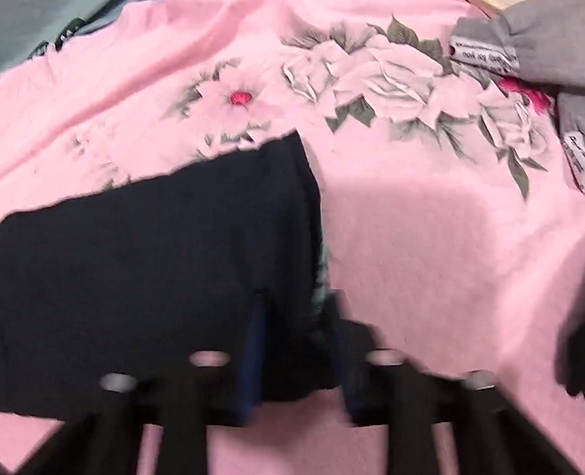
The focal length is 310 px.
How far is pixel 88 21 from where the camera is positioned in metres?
0.273

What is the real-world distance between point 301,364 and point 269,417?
0.083 ft

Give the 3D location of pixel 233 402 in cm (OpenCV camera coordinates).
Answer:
(-1.4, 4.0, 6.6)

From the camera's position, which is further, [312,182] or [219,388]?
[312,182]

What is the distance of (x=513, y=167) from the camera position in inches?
5.97

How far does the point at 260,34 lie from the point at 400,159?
16.1cm

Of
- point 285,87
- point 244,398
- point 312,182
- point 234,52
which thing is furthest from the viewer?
point 234,52

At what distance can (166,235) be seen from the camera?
0.138 metres

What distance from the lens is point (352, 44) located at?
0.671 feet

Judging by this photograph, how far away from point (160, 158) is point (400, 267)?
149 mm

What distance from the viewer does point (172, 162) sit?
0.171 m

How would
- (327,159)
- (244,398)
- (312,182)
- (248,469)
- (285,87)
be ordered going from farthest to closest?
(285,87) > (327,159) > (312,182) > (248,469) > (244,398)

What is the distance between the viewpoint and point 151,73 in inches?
8.05

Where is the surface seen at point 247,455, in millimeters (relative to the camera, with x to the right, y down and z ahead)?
(-18, 85, 97)

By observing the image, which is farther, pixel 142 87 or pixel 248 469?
pixel 142 87

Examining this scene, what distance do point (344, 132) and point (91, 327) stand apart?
17.0 cm

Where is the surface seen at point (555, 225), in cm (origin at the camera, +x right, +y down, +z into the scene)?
(15.2, -0.4, 13.1)

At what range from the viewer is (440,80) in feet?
0.617

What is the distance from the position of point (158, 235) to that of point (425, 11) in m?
0.319

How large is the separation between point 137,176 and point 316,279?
125 millimetres

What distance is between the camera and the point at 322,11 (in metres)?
0.210

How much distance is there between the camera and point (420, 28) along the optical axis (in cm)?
21.9

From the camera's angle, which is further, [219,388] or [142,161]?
[142,161]
